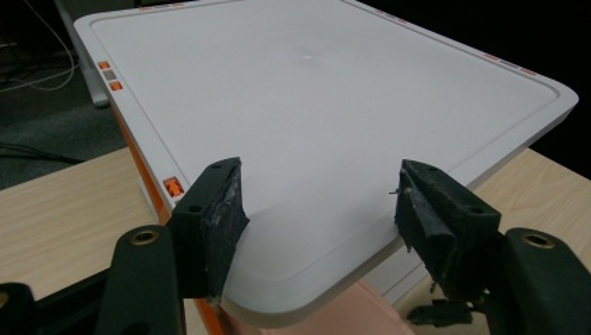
Q1. distance camera pixel (418, 232)
A1. About 8.0 centimeters

Q2. distance from camera to pixel (317, 166)?
A2. About 13.1 centimeters

Q3. Could you estimate how far pixel (367, 106) is from the camera?
A3. About 17.7 centimeters

